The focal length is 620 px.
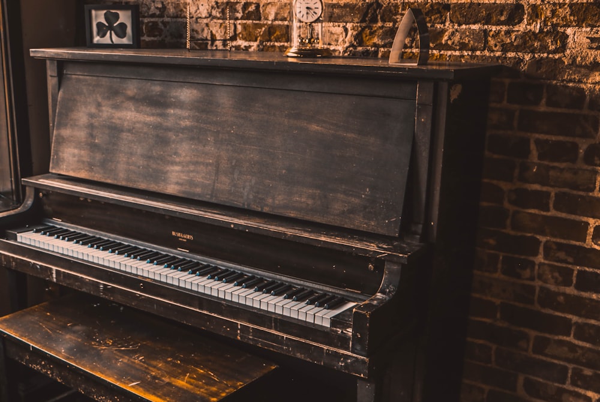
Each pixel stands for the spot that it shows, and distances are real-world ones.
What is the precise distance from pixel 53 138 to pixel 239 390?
1.46 meters

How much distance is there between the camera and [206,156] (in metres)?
2.29

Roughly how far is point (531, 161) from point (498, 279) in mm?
464

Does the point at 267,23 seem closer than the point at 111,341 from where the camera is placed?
No

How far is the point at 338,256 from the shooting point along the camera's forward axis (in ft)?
6.43

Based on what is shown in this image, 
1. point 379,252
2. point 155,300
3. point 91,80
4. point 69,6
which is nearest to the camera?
point 379,252

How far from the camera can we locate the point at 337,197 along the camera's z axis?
6.56ft

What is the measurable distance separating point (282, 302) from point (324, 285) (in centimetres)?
16

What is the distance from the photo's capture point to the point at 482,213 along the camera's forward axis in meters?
2.33

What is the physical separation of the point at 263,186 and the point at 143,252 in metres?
0.57

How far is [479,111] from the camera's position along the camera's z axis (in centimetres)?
216

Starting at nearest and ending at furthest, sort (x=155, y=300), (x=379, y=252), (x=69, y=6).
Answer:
1. (x=379, y=252)
2. (x=155, y=300)
3. (x=69, y=6)

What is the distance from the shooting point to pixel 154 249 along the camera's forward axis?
2.41 m

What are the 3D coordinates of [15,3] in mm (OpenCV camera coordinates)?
(-1342, -929, 2918)

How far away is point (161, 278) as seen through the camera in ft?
7.13

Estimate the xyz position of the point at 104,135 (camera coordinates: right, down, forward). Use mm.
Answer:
(-812, -272, 2566)

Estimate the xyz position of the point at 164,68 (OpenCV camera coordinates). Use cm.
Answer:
(-52, -51, 239)

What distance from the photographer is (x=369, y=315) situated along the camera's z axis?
1.70 meters

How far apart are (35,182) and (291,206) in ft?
4.09

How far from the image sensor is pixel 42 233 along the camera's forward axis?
8.47ft

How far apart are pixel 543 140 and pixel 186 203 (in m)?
1.31

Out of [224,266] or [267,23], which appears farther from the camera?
[267,23]

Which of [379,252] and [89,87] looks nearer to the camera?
[379,252]
